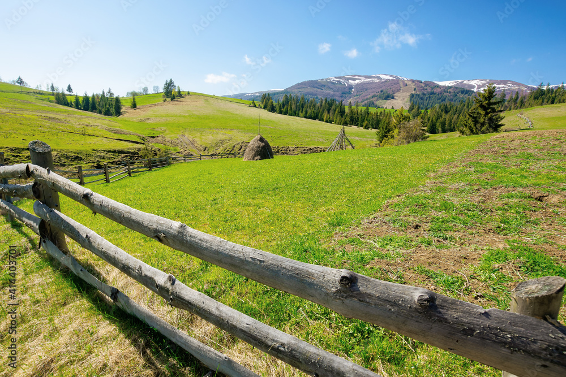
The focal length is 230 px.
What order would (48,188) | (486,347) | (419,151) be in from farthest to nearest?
(419,151) > (48,188) > (486,347)

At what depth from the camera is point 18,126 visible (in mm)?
47656

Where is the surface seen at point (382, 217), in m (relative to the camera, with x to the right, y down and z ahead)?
(2.94, 0.87, 6.73)

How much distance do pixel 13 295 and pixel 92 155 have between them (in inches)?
1749

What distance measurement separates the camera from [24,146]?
34562 millimetres

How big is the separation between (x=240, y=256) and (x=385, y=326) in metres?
1.41

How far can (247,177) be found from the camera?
50.4 ft

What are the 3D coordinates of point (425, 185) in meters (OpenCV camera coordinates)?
(5.93, -0.12, 9.46)

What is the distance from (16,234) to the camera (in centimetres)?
614

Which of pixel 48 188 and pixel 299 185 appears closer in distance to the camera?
pixel 48 188

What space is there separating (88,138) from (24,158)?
1738 centimetres

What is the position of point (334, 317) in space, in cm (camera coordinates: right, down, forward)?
(79, 196, 346)

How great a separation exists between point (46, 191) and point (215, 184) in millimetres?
9608

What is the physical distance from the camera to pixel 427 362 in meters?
2.73

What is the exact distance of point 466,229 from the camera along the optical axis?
5.55 meters

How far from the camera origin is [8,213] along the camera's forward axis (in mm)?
6691

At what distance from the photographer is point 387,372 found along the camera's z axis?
2.65 meters

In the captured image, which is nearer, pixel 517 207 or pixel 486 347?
pixel 486 347

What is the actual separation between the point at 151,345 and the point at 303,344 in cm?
227

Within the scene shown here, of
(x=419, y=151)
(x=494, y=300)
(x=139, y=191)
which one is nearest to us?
(x=494, y=300)

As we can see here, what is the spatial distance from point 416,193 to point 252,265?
828 centimetres

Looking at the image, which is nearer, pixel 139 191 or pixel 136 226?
pixel 136 226

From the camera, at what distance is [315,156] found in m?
24.3
